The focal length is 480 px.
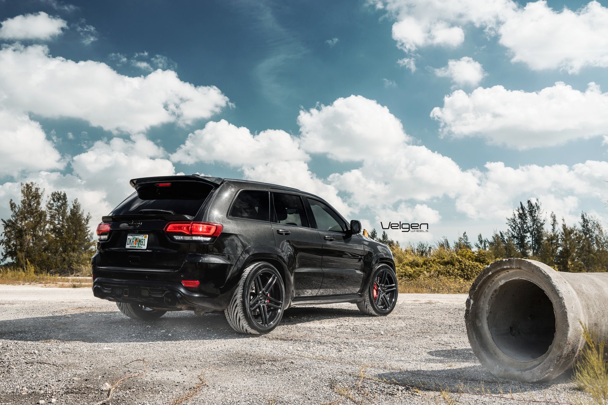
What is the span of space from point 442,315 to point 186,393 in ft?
18.4

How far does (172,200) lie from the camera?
553 cm

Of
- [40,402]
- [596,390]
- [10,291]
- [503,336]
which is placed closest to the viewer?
[596,390]

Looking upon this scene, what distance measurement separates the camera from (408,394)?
121 inches

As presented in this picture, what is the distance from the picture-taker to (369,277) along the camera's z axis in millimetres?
7311

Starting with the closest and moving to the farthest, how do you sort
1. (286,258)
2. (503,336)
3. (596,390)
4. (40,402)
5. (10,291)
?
(596,390)
(40,402)
(503,336)
(286,258)
(10,291)

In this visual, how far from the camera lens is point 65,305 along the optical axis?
8.53m

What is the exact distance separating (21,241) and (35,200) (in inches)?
162

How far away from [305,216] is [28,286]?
12.8 meters

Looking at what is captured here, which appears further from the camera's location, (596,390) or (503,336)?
(503,336)

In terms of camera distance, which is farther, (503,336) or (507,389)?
(503,336)

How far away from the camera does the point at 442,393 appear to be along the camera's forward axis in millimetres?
2980

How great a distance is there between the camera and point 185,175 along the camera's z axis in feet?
18.4

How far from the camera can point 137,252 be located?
17.5 feet

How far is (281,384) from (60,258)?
53.0m

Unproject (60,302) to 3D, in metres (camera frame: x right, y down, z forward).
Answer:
(-4.73, 1.94, 9.24)

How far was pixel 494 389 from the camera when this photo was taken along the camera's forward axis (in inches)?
130

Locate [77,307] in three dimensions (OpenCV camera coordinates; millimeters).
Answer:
(-3865, 1794, 8112)

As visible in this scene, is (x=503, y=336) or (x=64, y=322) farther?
(x=64, y=322)

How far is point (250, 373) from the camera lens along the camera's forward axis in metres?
3.64

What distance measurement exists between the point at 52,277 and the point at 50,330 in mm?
16109

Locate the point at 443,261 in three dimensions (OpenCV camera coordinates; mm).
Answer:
(5534, 2333, 18947)

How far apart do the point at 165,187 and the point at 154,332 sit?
1.71 m
